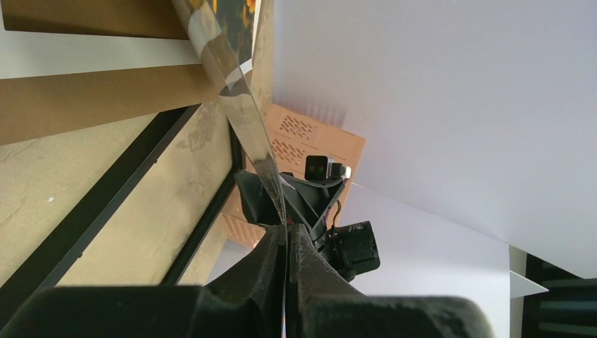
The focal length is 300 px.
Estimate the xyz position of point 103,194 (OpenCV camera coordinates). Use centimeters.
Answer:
(-19.7, 2.2, 29.6)

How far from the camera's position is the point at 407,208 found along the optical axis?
3.624ft

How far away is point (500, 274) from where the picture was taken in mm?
1042

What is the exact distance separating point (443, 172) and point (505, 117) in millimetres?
264

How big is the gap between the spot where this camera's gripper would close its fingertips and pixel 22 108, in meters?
0.181

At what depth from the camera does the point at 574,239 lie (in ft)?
3.087

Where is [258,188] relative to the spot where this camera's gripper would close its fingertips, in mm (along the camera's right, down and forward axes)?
(-51, -4, 246)

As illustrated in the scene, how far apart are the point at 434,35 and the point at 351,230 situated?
1.257 ft

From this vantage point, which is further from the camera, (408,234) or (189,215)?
(408,234)

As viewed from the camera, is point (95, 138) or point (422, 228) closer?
point (95, 138)

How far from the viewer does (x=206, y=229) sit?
24.60 inches

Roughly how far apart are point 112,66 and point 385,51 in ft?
1.666

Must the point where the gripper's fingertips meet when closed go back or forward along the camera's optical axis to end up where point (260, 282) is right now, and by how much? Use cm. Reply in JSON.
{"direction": "back", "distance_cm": 7.5}

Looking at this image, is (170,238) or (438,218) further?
(438,218)

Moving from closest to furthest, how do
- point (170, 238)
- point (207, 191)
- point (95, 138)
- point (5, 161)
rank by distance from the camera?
point (5, 161) < point (95, 138) < point (170, 238) < point (207, 191)

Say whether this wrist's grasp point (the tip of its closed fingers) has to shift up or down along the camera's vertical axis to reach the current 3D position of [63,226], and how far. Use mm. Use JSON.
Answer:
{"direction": "down", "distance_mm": 25}

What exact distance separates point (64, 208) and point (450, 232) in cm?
112.4

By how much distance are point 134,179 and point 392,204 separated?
938 mm

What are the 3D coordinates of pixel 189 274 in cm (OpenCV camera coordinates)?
(-26.9, 24.2, 71.3)

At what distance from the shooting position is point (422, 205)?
108.4cm

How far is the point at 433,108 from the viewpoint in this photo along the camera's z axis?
68.9 cm

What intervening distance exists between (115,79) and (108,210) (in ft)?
0.431

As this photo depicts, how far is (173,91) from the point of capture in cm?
32.2

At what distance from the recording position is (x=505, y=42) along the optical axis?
0.514 meters

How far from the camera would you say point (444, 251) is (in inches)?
41.38

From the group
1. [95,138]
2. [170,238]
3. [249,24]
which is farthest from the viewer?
[170,238]

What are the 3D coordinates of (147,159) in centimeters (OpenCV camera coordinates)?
(-16.9, -1.4, 32.6)
